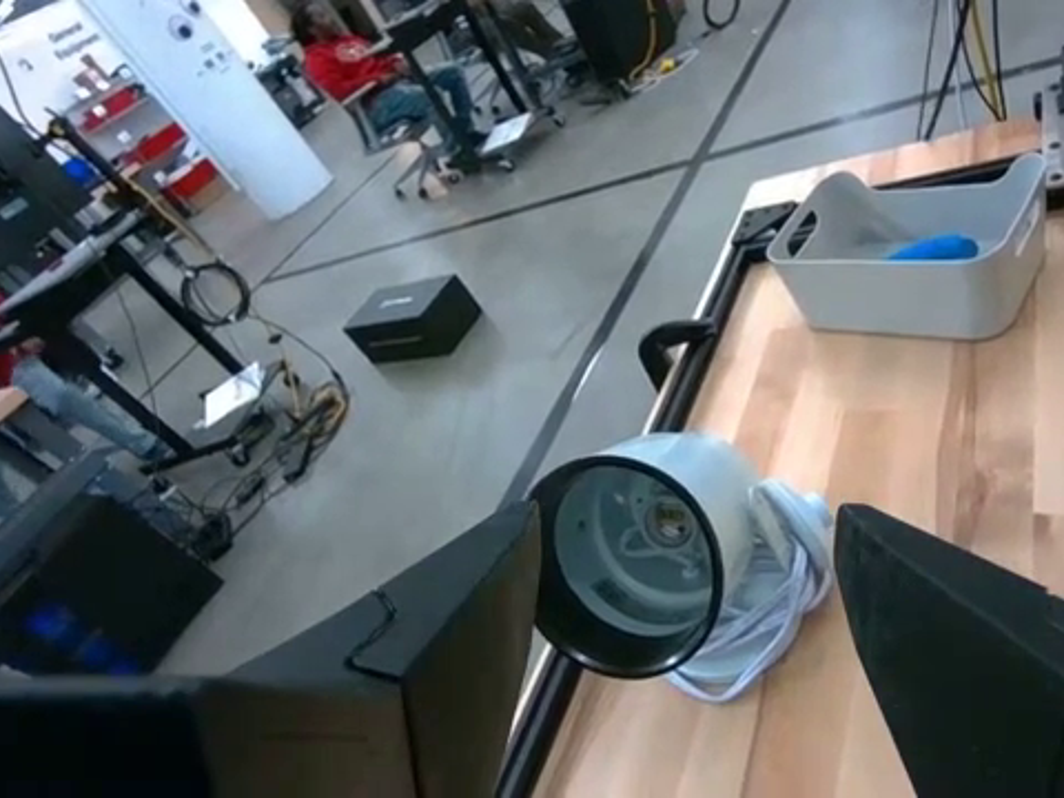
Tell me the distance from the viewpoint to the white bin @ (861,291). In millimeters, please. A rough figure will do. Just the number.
574
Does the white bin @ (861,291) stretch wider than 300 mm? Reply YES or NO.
NO
